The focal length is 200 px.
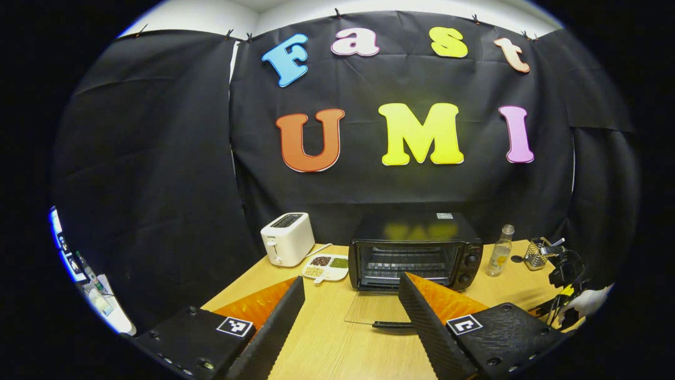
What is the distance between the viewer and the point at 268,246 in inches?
26.00

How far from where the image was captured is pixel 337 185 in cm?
88.7

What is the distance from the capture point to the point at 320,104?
86.9cm

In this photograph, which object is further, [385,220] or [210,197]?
[210,197]

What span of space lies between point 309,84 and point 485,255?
3.806 ft

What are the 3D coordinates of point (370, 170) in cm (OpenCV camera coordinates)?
(14.4, -9.8, 85.5)

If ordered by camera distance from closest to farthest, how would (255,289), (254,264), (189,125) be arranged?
(255,289)
(189,125)
(254,264)

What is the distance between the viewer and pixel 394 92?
2.569ft

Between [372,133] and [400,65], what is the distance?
16.67 inches

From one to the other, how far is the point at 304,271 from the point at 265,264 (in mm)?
179

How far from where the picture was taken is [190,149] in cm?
69.8

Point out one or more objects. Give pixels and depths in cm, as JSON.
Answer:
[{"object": "open oven", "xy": [414, 255], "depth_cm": 60.1}]

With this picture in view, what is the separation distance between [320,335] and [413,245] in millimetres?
345

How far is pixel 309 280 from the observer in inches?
23.56

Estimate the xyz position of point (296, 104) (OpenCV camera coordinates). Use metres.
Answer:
(-0.207, -0.477, 0.885)

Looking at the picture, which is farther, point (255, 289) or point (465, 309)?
point (255, 289)

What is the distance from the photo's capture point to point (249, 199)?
983 mm

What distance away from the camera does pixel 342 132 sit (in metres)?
0.867
